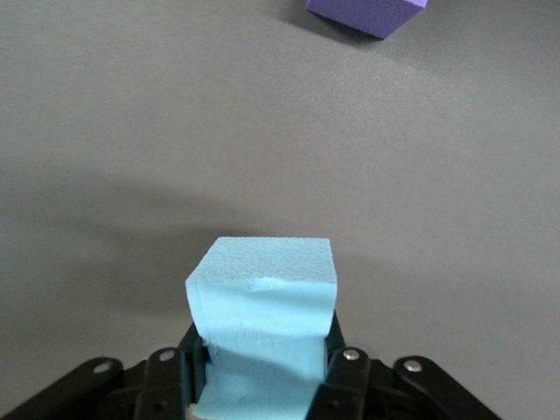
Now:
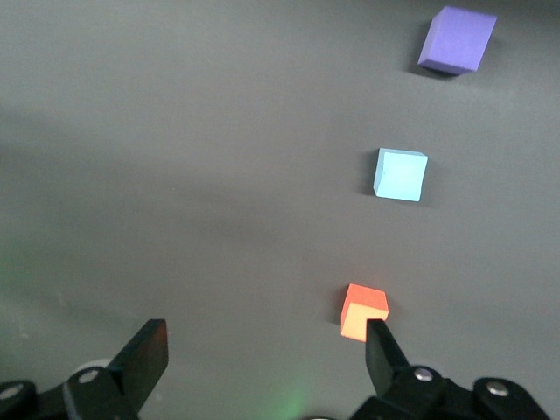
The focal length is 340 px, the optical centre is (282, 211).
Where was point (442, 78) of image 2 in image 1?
[352, 42]
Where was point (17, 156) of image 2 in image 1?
out of view
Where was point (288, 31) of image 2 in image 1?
out of view
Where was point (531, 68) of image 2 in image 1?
[498, 42]
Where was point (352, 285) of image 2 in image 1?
out of view
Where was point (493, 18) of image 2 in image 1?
out of view
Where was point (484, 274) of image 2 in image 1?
hidden
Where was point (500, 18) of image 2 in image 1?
out of view
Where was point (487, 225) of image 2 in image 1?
[431, 317]
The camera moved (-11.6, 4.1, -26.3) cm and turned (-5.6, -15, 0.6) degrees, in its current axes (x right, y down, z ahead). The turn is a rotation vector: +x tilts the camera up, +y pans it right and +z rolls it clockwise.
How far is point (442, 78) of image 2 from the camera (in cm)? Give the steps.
In image 1: (352, 42)
Lens distortion: small
Corrected for the turn = (352, 42) rotated by (5.6, 15, -0.6) degrees = (458, -23)
Shift in y = -23 - 78 = -101 px
Pixels from centre = -23 - 211 = -234 px
Depth = (focal length · move down - pixels from centre · move ahead) / shift = (340 · 4.1 - (-234) · (-26.3)) / (-101) = (1394 - 6154.2) / (-101) = -4760.2 / (-101) = 47.1 cm
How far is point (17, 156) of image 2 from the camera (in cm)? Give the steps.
In image 1: out of view, so can't triangulate
Depth by eye ≈ 61.5 cm
